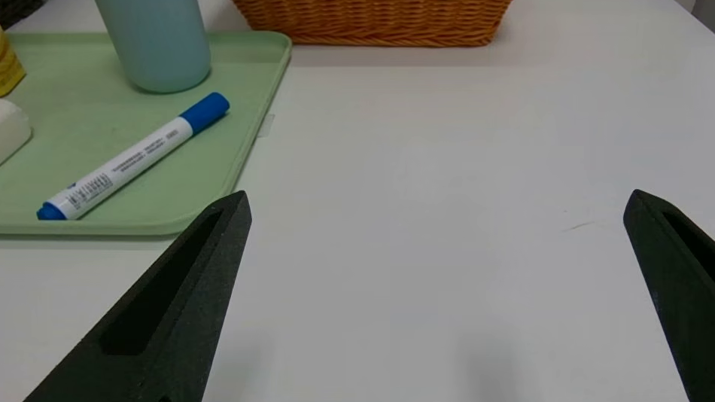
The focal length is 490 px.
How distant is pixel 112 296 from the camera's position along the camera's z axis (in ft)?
0.784

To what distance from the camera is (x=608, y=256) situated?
23.8 centimetres

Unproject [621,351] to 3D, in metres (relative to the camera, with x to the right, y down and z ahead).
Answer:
(0.112, 0.064, 0.196)

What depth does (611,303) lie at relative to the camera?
8.48 inches

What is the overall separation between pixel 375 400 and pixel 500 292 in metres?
0.079

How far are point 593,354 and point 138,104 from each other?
0.348m

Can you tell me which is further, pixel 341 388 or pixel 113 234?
pixel 113 234

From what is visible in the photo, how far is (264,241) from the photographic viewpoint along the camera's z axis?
0.861ft

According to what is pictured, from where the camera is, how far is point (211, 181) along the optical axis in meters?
0.302

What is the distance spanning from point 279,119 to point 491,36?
0.214 metres

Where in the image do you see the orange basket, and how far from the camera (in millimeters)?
(366, 3), 423 millimeters

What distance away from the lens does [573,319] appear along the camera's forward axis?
0.690ft

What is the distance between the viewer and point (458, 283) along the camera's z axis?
0.759 ft

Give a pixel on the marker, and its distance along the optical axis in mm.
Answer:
[134, 156], 304 mm

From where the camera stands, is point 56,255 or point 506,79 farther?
point 506,79

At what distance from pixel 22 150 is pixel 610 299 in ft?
1.211

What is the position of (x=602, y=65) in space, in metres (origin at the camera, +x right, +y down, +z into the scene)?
(0.209, -0.116, 0.407)

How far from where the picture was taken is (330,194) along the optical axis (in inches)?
11.37

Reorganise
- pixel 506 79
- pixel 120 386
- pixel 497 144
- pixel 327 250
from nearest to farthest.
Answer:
pixel 120 386 → pixel 327 250 → pixel 497 144 → pixel 506 79
